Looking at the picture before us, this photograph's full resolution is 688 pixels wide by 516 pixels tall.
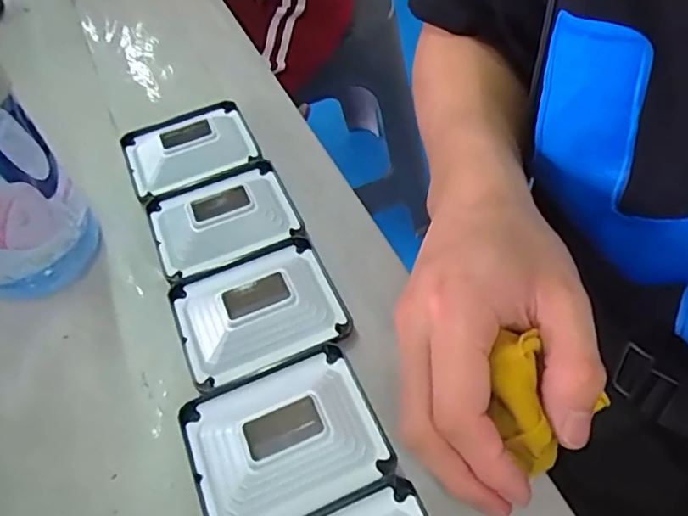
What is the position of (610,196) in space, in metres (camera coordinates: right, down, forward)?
(0.123, -0.028, 0.270)

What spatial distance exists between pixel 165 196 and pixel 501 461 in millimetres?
248

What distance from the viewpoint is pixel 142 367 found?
0.942 ft

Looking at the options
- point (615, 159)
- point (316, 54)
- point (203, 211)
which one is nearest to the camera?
point (615, 159)

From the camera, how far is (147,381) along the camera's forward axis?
0.930 feet

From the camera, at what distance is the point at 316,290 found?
294 mm

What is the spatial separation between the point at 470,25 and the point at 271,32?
1.525 feet

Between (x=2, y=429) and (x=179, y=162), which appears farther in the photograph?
(x=179, y=162)

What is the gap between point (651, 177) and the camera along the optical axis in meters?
0.26

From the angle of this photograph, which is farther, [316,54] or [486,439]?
[316,54]

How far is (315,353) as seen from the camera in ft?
0.91

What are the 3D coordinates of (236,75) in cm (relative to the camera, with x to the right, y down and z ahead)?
(-7.8, -13.2, 42.3)

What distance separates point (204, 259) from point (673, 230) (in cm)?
23.3

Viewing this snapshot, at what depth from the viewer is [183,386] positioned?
0.903 ft

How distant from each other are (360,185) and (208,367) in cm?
14.5

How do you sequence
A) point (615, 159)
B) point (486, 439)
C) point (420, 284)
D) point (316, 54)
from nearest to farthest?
point (486, 439) → point (420, 284) → point (615, 159) → point (316, 54)

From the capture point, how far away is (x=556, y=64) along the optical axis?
0.25 meters

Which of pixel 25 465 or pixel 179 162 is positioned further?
pixel 179 162

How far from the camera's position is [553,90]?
0.852 ft

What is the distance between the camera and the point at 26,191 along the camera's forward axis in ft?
0.91

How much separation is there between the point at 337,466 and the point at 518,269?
0.11 m

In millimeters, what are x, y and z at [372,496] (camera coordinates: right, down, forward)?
(12, 97, 237)

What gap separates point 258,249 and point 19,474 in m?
0.15
